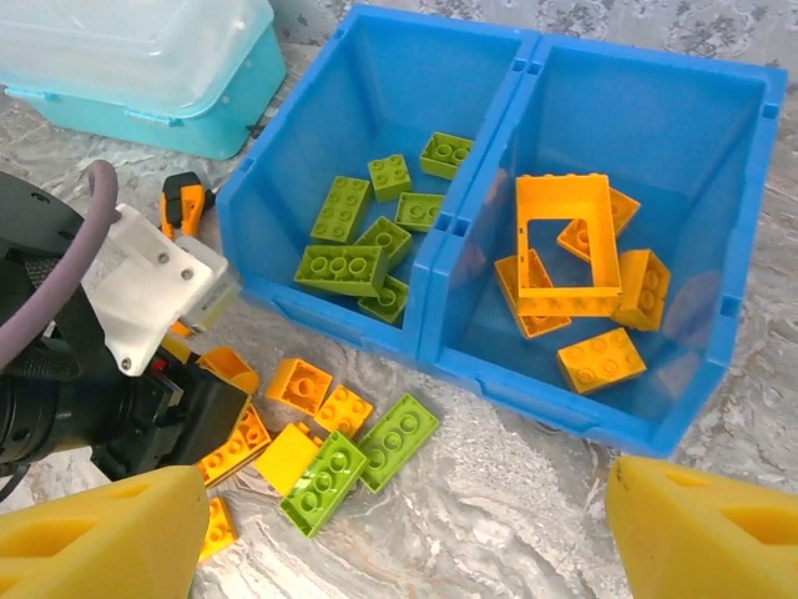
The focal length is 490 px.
Pulling the blue bin near (680, 127) toward the side edge of the photo it's closest to: right or left?
Right.
Scanning this photo from bottom to top, which of the green brick near (337, 467) or the green lego near (389, 174) do you reach last?
The green lego.
Suppose two grippers wait at opposite side edges of the image. Which one, left or right, has the longer reach to the blue bin near (680, 127)?
Left.
